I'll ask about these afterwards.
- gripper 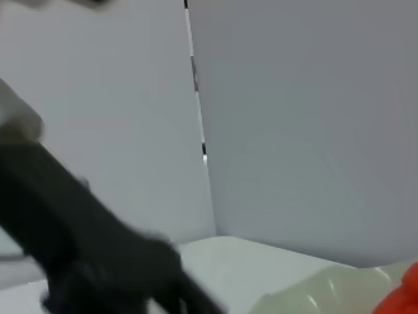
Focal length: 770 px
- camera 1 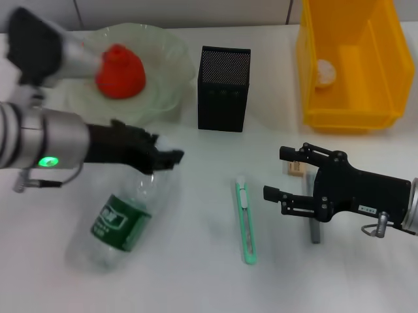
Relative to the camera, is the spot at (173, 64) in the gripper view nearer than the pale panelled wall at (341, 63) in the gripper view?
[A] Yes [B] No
[B] No
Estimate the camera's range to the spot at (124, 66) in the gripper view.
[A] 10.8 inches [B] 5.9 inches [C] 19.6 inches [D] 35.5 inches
[D] 35.5 inches
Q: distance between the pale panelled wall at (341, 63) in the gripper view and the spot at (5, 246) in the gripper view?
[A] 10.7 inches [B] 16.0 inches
[B] 16.0 inches
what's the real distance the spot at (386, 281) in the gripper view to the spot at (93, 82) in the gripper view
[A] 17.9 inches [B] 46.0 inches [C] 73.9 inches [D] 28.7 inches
[A] 17.9 inches
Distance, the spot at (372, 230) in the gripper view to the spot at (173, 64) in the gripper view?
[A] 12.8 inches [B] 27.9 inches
[A] 12.8 inches
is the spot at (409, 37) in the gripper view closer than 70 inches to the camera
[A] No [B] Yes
[B] Yes
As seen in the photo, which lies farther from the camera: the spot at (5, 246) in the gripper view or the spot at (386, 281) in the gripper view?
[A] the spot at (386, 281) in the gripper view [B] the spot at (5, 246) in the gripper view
[B] the spot at (5, 246) in the gripper view
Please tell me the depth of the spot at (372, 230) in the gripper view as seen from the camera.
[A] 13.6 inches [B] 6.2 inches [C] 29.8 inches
[C] 29.8 inches
